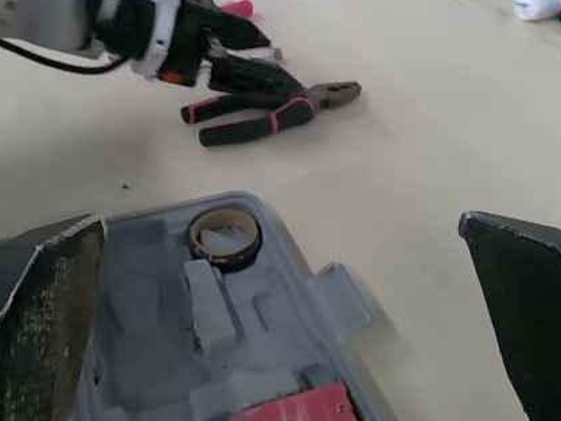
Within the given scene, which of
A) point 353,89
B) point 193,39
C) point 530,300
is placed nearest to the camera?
point 530,300

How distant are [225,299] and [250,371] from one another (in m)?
0.047

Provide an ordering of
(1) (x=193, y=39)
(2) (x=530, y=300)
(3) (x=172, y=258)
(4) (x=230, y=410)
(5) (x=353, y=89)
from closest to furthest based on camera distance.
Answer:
(2) (x=530, y=300)
(4) (x=230, y=410)
(3) (x=172, y=258)
(1) (x=193, y=39)
(5) (x=353, y=89)

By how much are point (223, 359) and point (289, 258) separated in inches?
2.71

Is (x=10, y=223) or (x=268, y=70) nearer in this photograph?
(x=10, y=223)

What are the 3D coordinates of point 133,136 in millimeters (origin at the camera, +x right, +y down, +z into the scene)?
(-115, -58, 403)

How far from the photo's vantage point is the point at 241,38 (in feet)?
1.322

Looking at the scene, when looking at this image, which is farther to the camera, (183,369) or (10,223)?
(10,223)

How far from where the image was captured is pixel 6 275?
2.55 inches

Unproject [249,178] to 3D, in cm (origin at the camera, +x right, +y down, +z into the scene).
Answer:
(-2.3, -2.3, 37.4)

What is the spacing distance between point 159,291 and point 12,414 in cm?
22.4

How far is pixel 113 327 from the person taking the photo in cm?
25.7

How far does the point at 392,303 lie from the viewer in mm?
297

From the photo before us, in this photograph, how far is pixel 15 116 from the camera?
42.0 cm

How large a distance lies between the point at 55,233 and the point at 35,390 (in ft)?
0.079

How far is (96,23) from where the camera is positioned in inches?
13.09

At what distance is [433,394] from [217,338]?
0.106 metres

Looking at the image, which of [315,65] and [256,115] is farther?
[315,65]

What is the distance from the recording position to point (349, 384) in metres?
0.244

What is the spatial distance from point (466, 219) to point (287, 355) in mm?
169

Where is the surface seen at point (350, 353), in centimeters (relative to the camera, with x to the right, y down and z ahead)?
(3.4, 7.1, 26.8)

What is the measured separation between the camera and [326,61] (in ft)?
1.731

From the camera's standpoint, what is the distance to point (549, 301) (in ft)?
0.258
